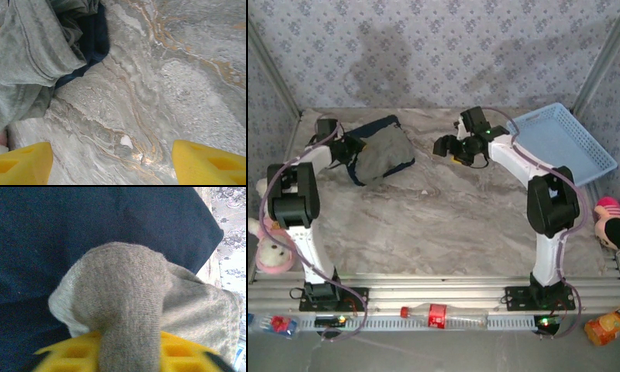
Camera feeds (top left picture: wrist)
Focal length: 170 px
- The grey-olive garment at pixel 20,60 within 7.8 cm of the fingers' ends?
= No.
